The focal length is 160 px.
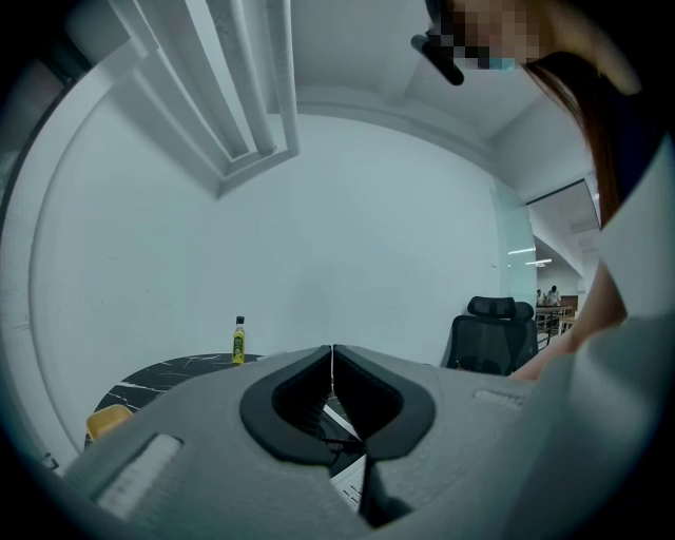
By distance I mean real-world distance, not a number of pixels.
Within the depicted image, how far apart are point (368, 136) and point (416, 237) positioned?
0.952 metres

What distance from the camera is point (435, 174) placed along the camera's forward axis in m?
1.141

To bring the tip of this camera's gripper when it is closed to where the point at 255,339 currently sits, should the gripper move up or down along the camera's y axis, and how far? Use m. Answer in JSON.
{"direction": "down", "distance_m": 0.391}

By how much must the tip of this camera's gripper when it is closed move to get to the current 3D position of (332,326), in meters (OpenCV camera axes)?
(-0.031, 0.302, 0.836)

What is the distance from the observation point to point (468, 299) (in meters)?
1.063

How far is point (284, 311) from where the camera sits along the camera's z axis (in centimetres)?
92.8

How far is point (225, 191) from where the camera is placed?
958 millimetres

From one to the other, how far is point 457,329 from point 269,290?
1.362 meters

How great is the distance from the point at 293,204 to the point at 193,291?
0.898 metres

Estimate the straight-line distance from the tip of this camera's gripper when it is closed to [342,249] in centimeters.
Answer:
90.1

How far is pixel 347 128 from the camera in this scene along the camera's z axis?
3.621ft

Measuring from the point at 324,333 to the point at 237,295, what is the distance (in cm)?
59.6

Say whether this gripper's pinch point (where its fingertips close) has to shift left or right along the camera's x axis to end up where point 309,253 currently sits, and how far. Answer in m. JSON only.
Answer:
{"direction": "left", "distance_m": 0.174}

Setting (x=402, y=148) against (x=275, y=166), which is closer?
(x=275, y=166)

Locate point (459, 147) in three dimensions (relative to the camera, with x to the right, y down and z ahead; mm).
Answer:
(1408, -1398, 1286)

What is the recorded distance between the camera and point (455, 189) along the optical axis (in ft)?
3.785

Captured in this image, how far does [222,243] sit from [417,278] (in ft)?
4.412

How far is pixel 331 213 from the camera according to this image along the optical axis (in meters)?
1.008

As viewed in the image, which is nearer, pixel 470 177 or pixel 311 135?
pixel 311 135

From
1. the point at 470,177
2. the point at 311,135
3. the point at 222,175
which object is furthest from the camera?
the point at 470,177

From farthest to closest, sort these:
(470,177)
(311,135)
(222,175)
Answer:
(470,177)
(311,135)
(222,175)

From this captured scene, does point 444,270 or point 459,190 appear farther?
point 459,190

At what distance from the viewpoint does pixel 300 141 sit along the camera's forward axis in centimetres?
104.4

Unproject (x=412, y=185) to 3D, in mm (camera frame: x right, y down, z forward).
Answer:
(599, -657, 1097)

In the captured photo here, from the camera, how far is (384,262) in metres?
1.013

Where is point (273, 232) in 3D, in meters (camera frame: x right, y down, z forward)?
(-0.400, -0.231, 0.964)

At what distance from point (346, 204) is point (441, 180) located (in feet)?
3.019
